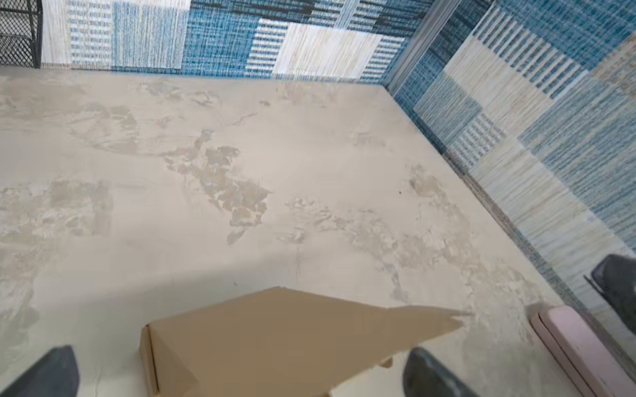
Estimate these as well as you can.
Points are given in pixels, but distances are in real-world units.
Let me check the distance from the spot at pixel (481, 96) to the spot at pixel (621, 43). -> approx 7.9 inches
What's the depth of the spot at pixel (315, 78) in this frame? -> Roughly 31.9 inches from the viewpoint.
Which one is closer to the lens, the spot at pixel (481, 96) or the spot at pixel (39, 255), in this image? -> I'd say the spot at pixel (39, 255).
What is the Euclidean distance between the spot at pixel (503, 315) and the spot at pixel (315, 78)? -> 21.8 inches or so.
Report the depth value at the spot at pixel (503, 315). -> 23.4 inches from the camera.
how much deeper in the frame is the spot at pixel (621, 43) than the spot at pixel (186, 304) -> Looks like 10.2 inches.
